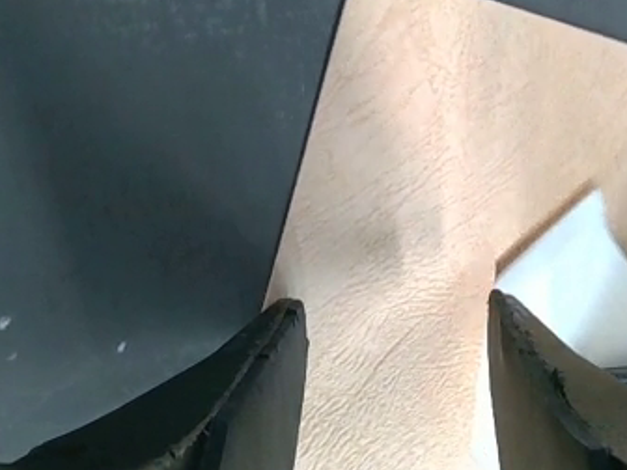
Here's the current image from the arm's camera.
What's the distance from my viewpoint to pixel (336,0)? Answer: 12.8 cm
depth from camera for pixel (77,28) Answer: 11.0 cm
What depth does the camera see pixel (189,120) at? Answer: 12.4 cm
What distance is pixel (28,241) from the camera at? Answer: 12.0 cm
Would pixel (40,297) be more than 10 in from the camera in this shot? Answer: Nope
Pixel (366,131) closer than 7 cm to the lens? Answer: Nope
